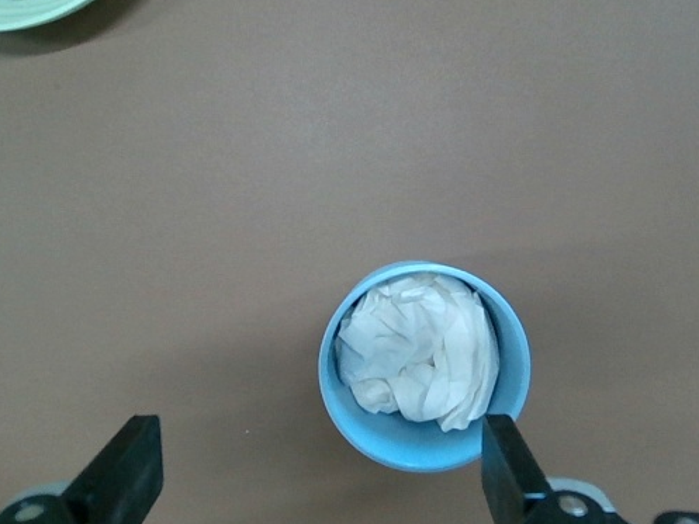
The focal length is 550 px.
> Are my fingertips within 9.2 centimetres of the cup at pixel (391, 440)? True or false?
true
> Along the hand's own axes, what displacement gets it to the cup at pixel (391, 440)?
2.4 centimetres to the right; 3.3 centimetres down; 5.7 centimetres forward
